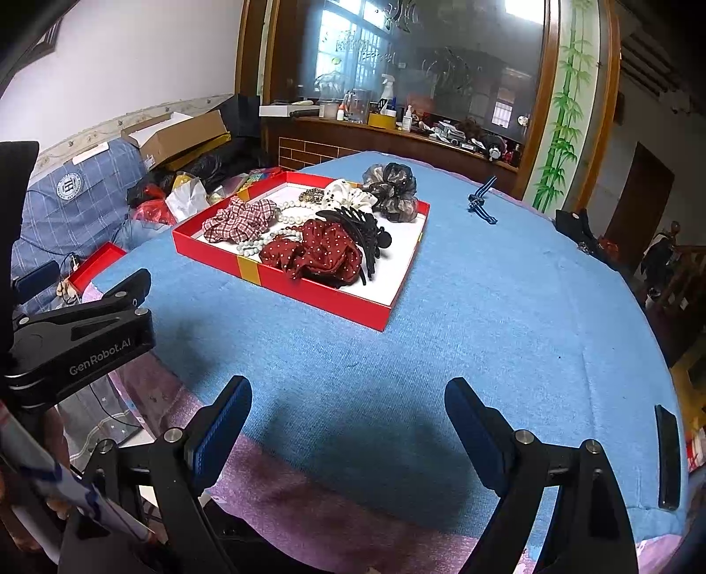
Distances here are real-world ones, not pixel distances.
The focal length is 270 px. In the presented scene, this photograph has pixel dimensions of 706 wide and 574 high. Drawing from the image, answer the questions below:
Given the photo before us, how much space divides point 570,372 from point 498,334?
0.102m

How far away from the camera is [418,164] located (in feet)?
2.449

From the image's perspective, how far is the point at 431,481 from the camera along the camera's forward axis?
5.41 inches

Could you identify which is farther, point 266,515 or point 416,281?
point 416,281

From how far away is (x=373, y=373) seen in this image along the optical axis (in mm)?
196

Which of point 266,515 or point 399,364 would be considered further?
point 399,364

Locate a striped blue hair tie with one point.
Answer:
[482, 201]

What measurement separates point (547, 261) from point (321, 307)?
0.434 meters

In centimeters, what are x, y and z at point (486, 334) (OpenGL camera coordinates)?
(13.4, -2.9, -24.1)

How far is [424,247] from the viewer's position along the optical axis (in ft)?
1.149

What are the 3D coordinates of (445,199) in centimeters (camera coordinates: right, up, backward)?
(20.9, 22.8, -52.8)

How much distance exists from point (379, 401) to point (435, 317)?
0.109 metres

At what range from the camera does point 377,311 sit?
0.217m

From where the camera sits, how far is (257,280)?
24.8cm

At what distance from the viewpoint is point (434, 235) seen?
0.384 m

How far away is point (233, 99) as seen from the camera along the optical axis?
1.021 meters

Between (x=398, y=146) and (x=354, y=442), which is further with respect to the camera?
(x=398, y=146)

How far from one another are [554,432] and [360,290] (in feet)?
0.745
